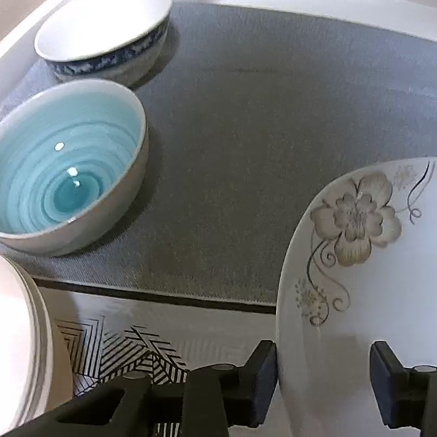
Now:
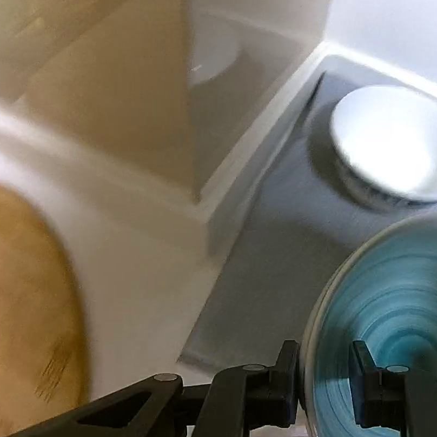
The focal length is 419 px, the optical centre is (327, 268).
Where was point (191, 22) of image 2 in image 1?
out of view
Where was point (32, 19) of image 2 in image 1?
out of view
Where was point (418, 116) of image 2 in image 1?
[138, 0]
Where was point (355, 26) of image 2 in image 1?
out of view
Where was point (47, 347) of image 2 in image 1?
out of view
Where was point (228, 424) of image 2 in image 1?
on the gripper
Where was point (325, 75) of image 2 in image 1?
hidden
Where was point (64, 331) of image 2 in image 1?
out of view
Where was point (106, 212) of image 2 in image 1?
out of view
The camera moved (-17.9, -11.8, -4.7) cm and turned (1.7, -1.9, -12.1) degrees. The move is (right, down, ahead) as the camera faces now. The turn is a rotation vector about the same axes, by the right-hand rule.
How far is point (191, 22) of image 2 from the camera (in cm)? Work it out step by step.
Same point in image 1: out of view, so can't triangulate
Estimated depth: about 14.6 cm
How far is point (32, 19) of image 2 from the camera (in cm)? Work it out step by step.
Same point in image 1: out of view, so can't triangulate
Estimated depth: about 15.0 cm
